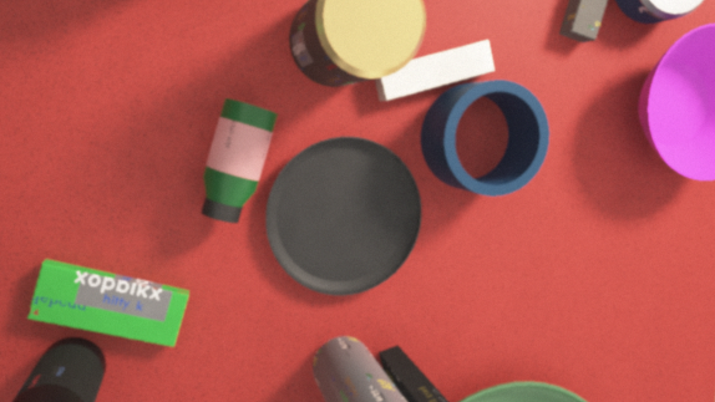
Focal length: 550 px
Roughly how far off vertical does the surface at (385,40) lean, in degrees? 90
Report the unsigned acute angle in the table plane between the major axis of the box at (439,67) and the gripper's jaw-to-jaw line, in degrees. 14
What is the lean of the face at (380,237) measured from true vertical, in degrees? 90
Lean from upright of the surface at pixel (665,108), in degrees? 90
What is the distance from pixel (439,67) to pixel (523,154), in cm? 10
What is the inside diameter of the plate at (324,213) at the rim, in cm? 13
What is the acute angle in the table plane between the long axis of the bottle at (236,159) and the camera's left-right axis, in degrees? 72
